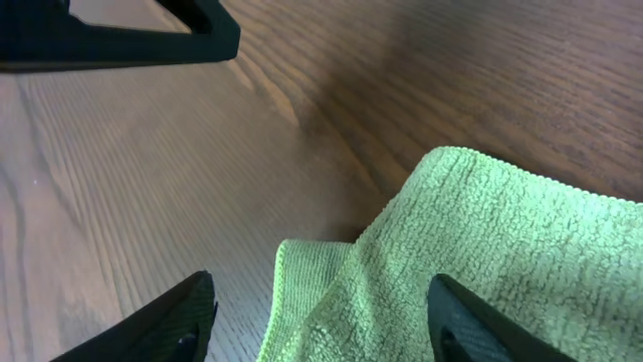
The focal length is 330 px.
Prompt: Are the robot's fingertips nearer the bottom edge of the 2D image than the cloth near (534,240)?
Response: Yes

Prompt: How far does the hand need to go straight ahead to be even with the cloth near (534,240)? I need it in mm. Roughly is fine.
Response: About 39 millimetres

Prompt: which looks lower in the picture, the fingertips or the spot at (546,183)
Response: The fingertips

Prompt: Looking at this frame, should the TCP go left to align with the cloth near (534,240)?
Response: No

